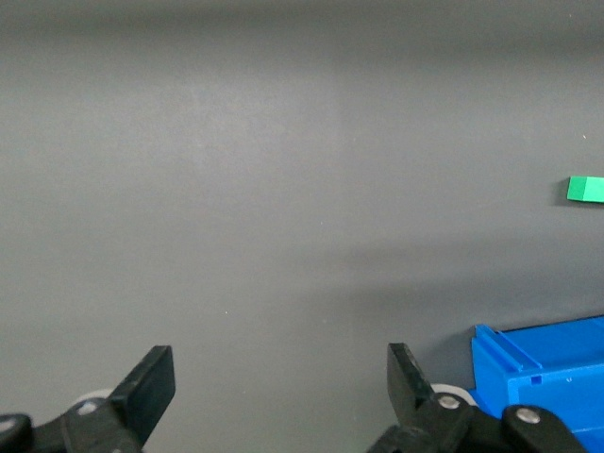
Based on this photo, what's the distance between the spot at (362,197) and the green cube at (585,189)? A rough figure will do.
roughly 33 cm
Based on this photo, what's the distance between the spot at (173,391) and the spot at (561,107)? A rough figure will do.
roughly 65 cm
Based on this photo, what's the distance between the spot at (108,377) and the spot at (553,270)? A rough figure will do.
roughly 76 cm
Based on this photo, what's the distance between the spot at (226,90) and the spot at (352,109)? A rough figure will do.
roughly 19 cm
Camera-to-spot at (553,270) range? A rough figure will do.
roughly 59 cm
